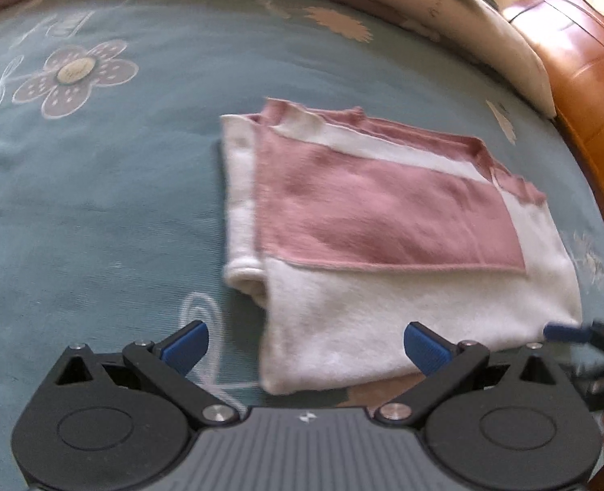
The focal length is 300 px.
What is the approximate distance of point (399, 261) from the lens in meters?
0.234

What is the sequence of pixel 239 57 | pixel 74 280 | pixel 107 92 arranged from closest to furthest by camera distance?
pixel 74 280 < pixel 107 92 < pixel 239 57

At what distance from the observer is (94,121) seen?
224 millimetres

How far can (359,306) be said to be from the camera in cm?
21.6

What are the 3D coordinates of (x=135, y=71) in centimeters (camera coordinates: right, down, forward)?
(-19.3, -20.2, 26.6)

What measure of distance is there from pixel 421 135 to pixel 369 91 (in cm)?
9.3

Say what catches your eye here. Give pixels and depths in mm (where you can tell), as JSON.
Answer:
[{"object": "orange padded headboard", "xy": [590, 85]}, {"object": "blue flowered bedspread", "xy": [99, 190], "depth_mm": 199}]

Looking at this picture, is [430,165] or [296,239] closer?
[296,239]

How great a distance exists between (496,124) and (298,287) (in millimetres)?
563

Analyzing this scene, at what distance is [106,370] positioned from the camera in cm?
7.3

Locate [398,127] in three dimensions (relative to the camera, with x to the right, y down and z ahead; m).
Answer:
(0.121, -0.149, 0.346)

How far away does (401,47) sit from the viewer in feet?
1.648

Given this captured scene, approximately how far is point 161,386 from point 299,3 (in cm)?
67.6

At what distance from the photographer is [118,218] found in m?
0.195

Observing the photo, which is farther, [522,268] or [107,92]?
[522,268]

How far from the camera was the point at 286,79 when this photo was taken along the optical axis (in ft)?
1.062

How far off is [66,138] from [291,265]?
0.805 ft

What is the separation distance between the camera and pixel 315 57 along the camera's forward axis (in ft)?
1.212
